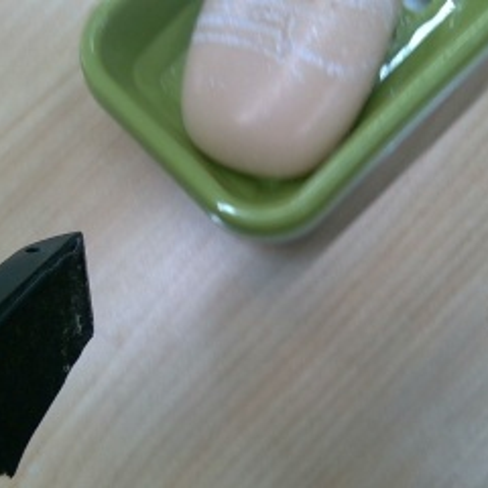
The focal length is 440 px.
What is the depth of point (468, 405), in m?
0.142
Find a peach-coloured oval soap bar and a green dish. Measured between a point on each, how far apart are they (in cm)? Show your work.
Peach-coloured oval soap bar: at (285, 55), depth ≈ 12.4 cm
Green dish: at (135, 39), depth ≈ 14.3 cm
Difference across the image ≈ 4.9 cm
Depth difference = 14.3 - 12.4 = 1.9 cm
Straight-line distance = sqrt(difference across the image^2 + depth difference^2) = sqrt(4.9^2 + 1.9^2) = 5.3 cm
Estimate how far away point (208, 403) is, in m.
0.153
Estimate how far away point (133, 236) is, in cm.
16.3
